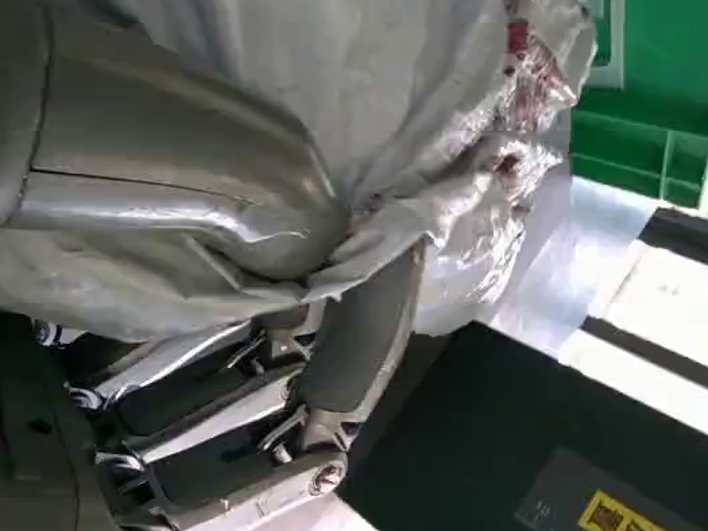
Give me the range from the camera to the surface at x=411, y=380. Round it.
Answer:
Roughly 36 cm.
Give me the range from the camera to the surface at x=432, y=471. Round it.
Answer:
Roughly 34 cm.
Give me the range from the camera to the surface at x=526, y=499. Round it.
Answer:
Roughly 31 cm.
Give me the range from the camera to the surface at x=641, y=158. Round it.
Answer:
Roughly 40 cm.
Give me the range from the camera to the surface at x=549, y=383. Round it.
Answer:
Roughly 34 cm.
